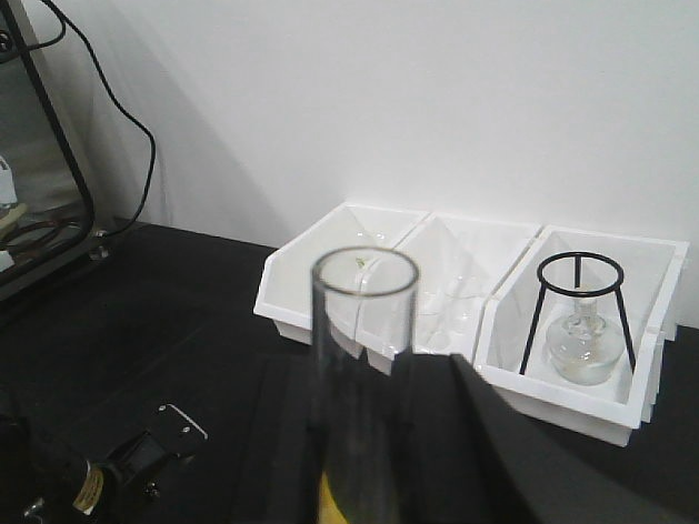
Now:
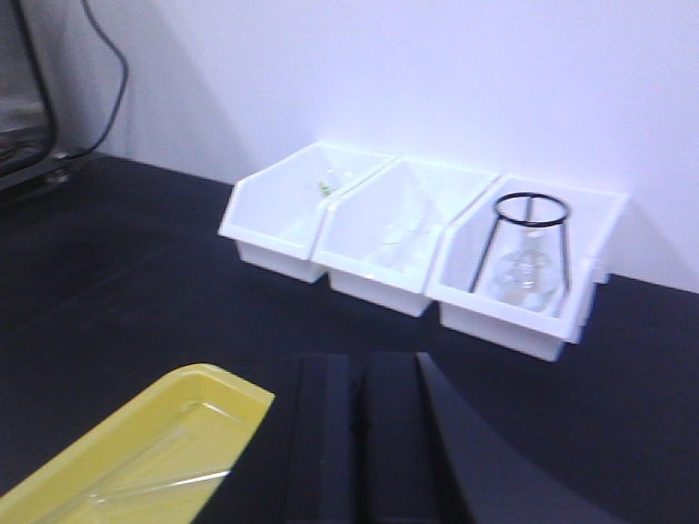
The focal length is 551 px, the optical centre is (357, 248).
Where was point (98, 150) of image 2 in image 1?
[137, 221]
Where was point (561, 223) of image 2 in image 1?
[617, 289]
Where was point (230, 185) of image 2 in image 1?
[265, 247]
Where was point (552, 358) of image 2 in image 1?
[623, 442]
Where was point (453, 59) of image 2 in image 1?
[479, 113]
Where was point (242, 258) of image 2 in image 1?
[281, 333]
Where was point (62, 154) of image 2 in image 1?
[101, 232]
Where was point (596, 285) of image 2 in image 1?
[663, 347]
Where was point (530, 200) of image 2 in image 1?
[579, 260]
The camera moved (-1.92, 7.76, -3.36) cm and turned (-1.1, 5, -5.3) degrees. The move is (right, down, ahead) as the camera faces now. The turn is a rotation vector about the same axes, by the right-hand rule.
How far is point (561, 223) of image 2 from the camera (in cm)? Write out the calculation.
Same point in image 1: (617, 289)
Lens distortion: small
Without the rotation = (617, 289) rotated by (1.1, -5, 5.3) degrees = (556, 298)
Shift in y = 298 - 223 = 75 px
Pixels from centre = 298 - 248 = 50 px
Depth = (focal length × move down - pixels from centre × move ahead) / shift = (551 × 7.76 - 50 × (-3.36)) / 75 = (4275.76 - (-168)) / 75 = 4443.76 / 75 = 59.3 cm
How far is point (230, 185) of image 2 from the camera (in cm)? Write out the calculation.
Same point in image 1: (265, 247)
Lens distortion: small
Without the rotation = (265, 247) rotated by (1.1, -5, 5.3) degrees = (216, 225)
Shift in y = 225 - 185 = 40 px
Pixels from centre = 225 - 248 = -23 px
Depth = (focal length × move down - pixels from centre × move ahead) / shift = (551 × 7.76 - (-23) × (-3.36)) / 40 = (4275.76 - 77.28) / 40 = 4198.48 / 40 = 105.0 cm
